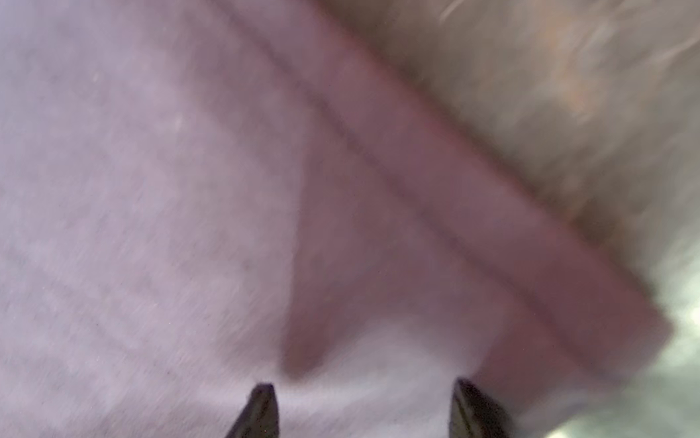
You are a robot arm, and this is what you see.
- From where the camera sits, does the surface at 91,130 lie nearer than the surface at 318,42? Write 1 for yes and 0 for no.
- 0
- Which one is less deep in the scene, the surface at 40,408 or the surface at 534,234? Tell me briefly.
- The surface at 534,234 is closer to the camera.
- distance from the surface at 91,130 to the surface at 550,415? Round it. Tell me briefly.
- Roughly 13 cm in a straight line.
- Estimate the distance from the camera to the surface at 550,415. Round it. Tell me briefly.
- About 10 cm from the camera.
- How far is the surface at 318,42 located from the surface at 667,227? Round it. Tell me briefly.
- Somewhere around 7 cm.
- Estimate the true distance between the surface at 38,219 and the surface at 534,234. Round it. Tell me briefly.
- 14 cm
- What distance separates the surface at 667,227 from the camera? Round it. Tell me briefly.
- The surface at 667,227 sits about 8 cm away.
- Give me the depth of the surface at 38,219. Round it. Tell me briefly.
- I'd say 13 cm.
